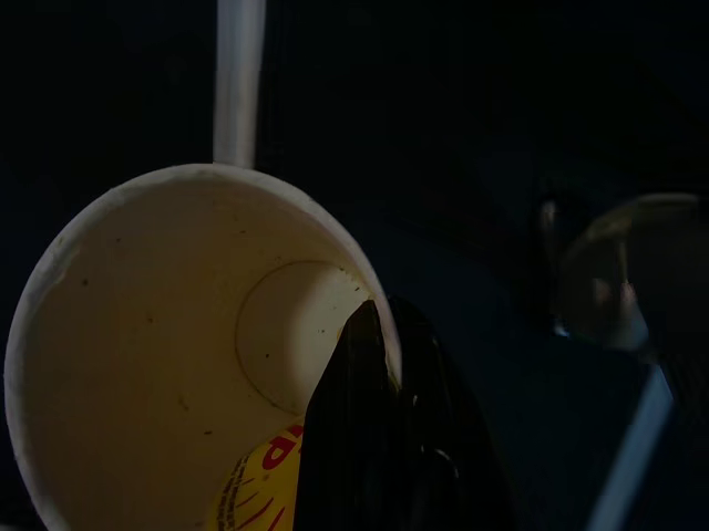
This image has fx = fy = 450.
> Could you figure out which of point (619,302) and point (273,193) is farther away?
point (619,302)
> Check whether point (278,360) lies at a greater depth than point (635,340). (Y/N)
N
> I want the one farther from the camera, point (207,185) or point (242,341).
point (242,341)
